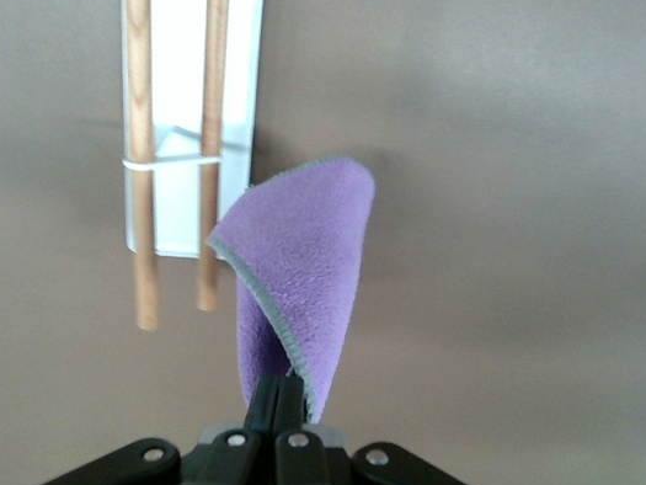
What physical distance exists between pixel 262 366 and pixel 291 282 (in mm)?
34

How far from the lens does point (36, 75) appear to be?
14.76 inches

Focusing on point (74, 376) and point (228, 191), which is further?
point (74, 376)

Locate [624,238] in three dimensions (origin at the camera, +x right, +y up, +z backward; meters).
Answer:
(0.319, 0.004, -0.511)

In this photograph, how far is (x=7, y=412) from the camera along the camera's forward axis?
0.502m

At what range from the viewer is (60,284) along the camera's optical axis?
45.1 cm

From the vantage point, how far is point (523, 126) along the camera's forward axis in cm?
44.6

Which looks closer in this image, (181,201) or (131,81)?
(131,81)

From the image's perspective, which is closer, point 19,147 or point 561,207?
point 19,147

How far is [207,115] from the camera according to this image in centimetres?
30.7

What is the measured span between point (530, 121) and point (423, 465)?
0.411m

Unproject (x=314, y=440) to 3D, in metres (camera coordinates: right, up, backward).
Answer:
(-0.002, -0.049, -0.118)

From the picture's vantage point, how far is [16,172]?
0.403m

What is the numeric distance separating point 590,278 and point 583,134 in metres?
0.164

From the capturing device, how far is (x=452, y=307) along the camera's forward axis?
1.702 ft

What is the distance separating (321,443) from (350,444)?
0.506 m

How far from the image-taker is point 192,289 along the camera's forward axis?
1.547 ft

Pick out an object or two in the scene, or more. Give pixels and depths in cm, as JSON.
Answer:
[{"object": "cloth", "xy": [299, 284], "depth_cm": 15.8}, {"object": "small white bracket", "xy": [172, 163], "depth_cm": 30.5}]
